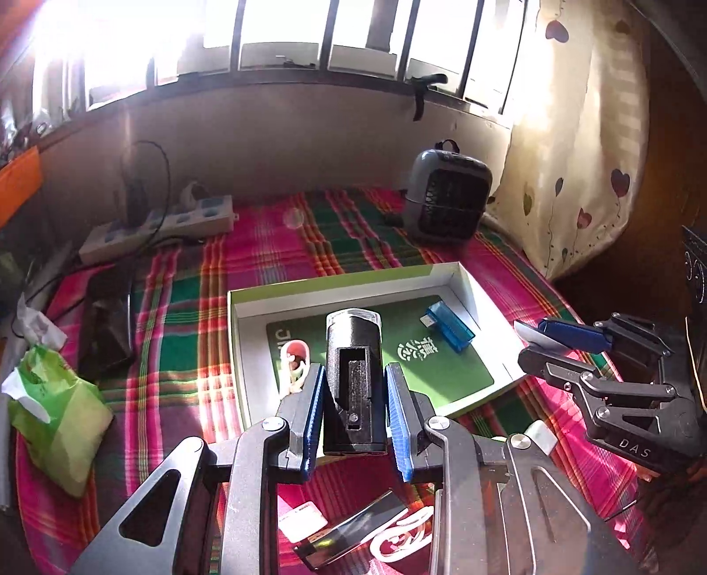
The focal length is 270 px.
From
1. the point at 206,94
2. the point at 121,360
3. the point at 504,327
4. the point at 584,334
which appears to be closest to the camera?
the point at 584,334

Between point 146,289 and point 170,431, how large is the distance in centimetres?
17.2

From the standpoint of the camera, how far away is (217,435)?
0.528 ft

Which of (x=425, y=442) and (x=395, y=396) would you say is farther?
(x=395, y=396)

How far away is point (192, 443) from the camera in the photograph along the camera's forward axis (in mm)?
63

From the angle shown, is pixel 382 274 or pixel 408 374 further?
pixel 382 274

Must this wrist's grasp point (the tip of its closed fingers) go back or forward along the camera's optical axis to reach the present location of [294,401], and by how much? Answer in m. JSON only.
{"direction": "back", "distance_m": 0.040}

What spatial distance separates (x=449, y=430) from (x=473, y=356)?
7.44 inches

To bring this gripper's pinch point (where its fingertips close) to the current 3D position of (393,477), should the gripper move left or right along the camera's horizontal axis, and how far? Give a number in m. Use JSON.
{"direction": "right", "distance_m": 0.028}

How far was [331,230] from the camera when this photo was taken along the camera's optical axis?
365 mm

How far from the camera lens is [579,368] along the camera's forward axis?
0.358ft

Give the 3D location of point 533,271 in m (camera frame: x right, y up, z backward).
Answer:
(0.301, 0.049, -0.380)

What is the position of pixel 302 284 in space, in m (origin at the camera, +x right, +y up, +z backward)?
(-0.043, 0.015, -0.234)

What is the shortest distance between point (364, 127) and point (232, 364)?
420 millimetres

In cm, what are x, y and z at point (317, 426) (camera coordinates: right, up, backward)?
(-1.2, -4.3, -8.7)

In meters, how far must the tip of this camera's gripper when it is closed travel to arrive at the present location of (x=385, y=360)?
0.101

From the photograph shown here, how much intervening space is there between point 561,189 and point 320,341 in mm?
562

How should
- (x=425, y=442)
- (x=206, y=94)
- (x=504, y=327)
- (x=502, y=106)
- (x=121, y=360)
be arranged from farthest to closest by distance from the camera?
(x=502, y=106) → (x=206, y=94) → (x=504, y=327) → (x=121, y=360) → (x=425, y=442)

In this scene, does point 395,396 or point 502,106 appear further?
point 502,106

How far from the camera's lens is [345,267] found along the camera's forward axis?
1.022 feet

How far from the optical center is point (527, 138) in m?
0.417

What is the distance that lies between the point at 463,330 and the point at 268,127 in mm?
394

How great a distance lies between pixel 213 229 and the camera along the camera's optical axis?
0.319 m

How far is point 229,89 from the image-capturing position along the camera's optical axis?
0.281 m

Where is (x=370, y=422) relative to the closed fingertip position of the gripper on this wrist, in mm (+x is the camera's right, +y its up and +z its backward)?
(7, -12, 33)

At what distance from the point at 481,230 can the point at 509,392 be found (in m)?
0.324

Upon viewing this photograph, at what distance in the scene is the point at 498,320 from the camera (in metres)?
0.240
